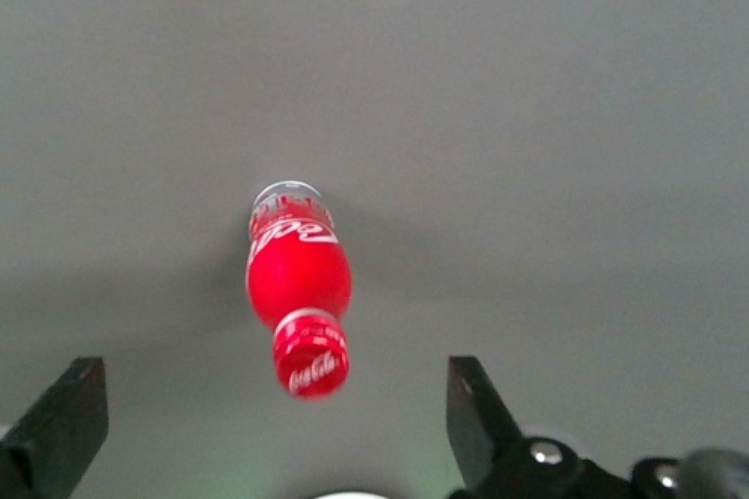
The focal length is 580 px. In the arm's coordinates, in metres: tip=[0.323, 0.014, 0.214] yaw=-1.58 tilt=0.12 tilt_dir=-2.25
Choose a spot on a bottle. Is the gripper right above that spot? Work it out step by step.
Bottle: at (297, 272)
Going straight down, the gripper lands at: (261, 181)
Gap right in the picture ≈ 0.013 m
Gap up in the picture ≈ -0.008 m
Picture right, in the arm's axes = (cos(yaw), sin(yaw)) = (cos(-1.58), sin(-1.58)) = (-0.009, -1.000)
Picture up, in the arm's axes = (-sin(yaw), cos(yaw)) = (1.000, -0.009)
Move = gap right * picture right + gap up * picture up = 0.013 * (-0.009, -1.000) + (-0.008) * (1.000, -0.009) = (-0.008, -0.013) m
Goal = tip + move = (0.323, 0.014) + (-0.008, -0.013) = (0.315, 0.001) m
Length of the move = sqrt((-0.008)^2 + (-0.013)^2) = 0.015 m
Lined up (within 0.02 m)? 0.015 < 0.02, so yes
